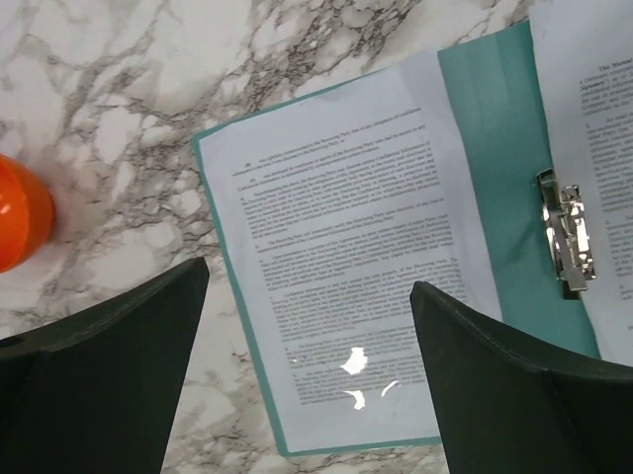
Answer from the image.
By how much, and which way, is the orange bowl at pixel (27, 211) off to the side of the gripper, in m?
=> left: 0.241
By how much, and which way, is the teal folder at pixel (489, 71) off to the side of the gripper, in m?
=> right: 0.130
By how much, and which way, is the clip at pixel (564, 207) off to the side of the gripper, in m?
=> right: 0.182
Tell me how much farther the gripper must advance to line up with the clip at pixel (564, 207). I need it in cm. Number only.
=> 11.4
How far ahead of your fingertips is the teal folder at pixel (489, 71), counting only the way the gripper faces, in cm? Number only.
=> 19.2
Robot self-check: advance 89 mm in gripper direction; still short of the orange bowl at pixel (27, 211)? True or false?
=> True
